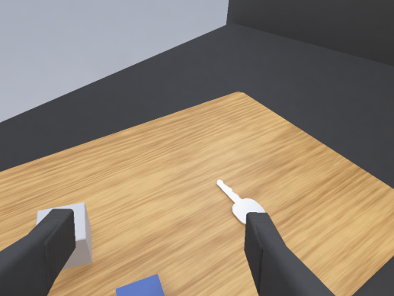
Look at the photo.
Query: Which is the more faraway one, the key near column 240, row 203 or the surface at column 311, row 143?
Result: The surface at column 311, row 143 is further.
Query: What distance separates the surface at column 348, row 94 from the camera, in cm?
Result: I'd say 43.5 cm.
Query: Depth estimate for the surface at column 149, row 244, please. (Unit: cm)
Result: Looks like 23.5 cm.
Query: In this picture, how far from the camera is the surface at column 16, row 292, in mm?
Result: It's 85 mm away.
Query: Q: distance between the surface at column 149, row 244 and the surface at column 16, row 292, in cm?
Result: Around 15.5 cm.
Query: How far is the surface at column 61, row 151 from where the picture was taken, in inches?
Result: Close to 12.2 in.
